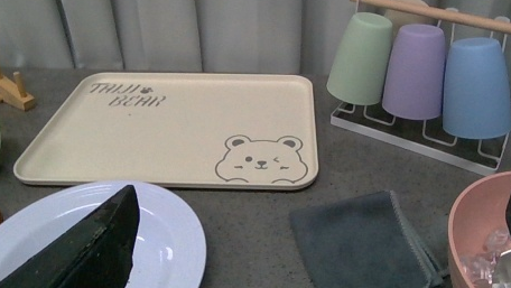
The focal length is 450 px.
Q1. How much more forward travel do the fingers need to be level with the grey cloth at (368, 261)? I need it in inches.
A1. Around 8.8 in.

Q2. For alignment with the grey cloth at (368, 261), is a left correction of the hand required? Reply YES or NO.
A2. NO.

